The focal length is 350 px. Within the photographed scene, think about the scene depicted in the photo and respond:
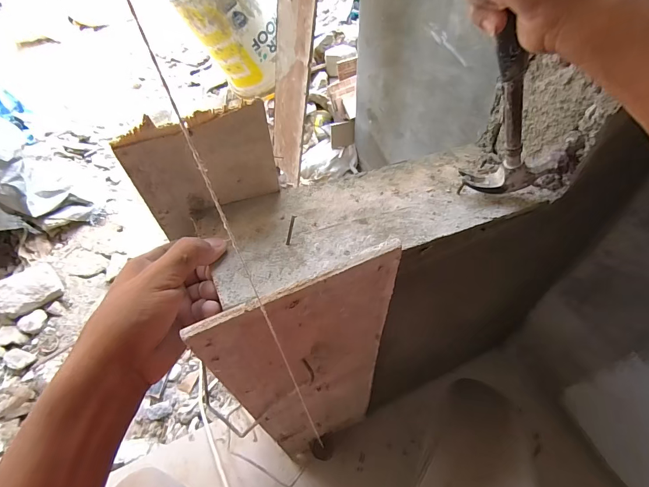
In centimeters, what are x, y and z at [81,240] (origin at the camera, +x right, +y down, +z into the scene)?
(-75.1, -0.8, 109.6)

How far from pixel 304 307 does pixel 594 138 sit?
11.68 inches

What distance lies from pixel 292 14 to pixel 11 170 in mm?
847

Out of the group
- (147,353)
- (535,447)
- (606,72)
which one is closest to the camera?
(606,72)

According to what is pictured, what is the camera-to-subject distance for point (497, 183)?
13.82 inches

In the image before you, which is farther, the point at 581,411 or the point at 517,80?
the point at 581,411

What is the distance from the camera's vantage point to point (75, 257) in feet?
3.526

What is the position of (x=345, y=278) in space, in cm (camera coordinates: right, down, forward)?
(1.6, 2.7, 27.2)

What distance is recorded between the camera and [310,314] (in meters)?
0.290

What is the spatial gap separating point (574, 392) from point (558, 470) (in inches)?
6.25

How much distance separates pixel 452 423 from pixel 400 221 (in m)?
0.369

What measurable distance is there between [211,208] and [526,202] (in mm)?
315

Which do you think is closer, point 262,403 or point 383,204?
point 383,204

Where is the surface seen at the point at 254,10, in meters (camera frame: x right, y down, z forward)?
(-0.214, -0.711, 1.081)

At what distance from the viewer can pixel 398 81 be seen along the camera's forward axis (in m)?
0.860

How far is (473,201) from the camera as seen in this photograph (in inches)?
14.19

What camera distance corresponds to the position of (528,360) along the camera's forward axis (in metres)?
0.772

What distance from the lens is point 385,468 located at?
2.404ft

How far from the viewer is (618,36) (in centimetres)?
17.9

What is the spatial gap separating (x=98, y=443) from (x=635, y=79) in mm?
378

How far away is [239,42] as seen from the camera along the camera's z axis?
112.1 centimetres

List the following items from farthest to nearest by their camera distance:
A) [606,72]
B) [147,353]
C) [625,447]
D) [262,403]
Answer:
1. [625,447]
2. [262,403]
3. [147,353]
4. [606,72]

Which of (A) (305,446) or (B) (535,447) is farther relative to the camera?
(B) (535,447)
